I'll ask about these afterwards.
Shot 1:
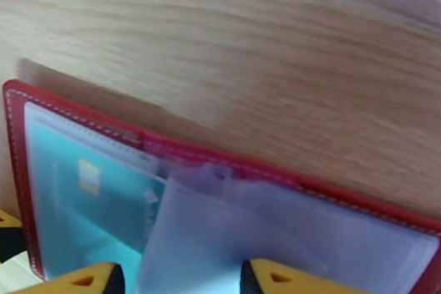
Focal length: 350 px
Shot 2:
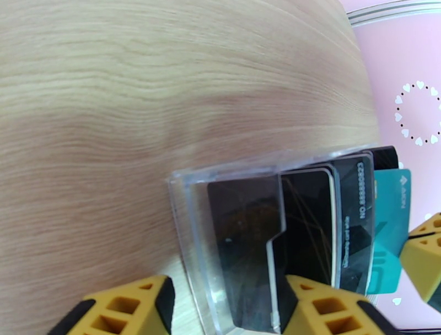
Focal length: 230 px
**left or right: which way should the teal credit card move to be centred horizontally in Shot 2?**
Left.

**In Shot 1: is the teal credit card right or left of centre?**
Left.

